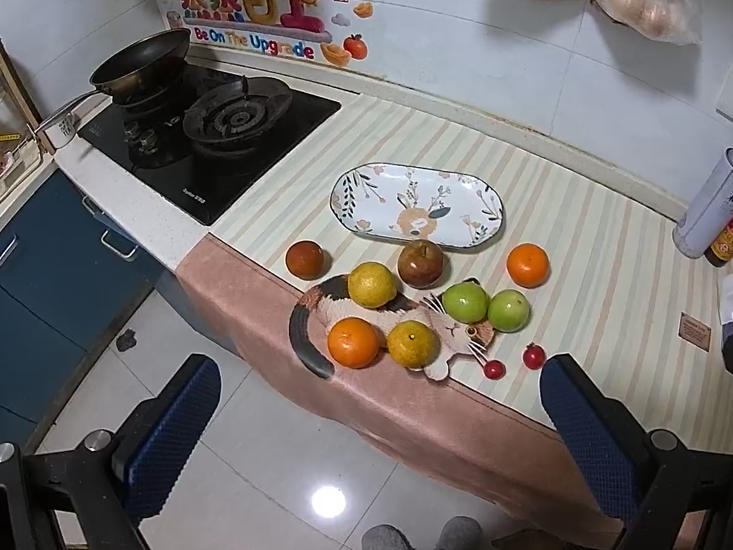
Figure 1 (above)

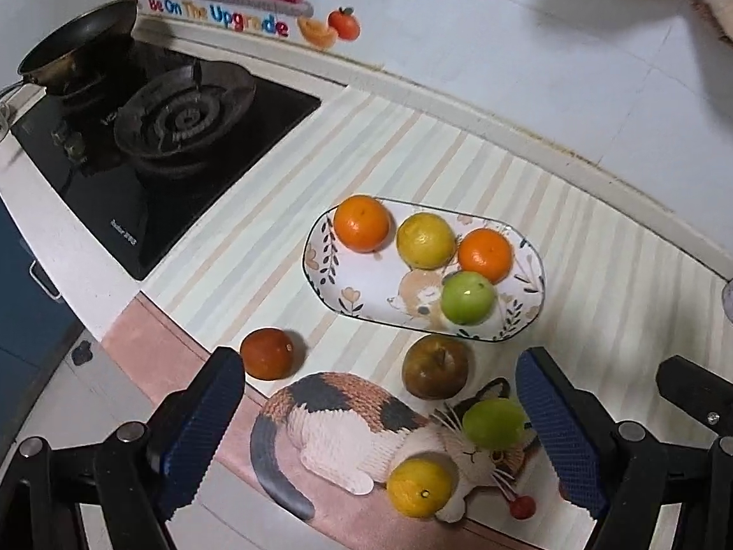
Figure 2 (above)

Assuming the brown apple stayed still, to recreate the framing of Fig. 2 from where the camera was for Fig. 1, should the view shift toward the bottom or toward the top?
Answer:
Toward the top.
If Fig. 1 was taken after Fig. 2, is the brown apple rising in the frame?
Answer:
Yes.
